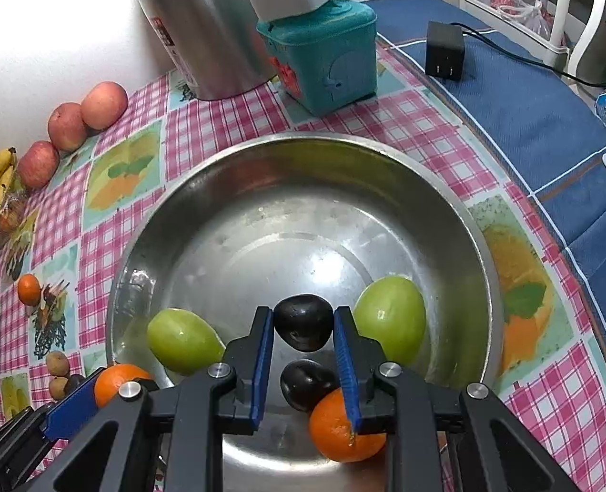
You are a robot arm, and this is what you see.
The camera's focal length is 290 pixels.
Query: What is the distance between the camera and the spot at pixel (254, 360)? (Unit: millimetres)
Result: 85 mm
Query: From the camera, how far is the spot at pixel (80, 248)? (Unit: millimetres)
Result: 245 mm
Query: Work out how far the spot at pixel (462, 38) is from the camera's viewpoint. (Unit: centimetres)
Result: 20.0 cm
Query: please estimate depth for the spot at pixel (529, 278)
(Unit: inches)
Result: 5.7 in
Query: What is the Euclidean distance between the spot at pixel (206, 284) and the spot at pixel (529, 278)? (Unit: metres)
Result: 0.219 m
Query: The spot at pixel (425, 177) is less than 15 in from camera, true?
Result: yep
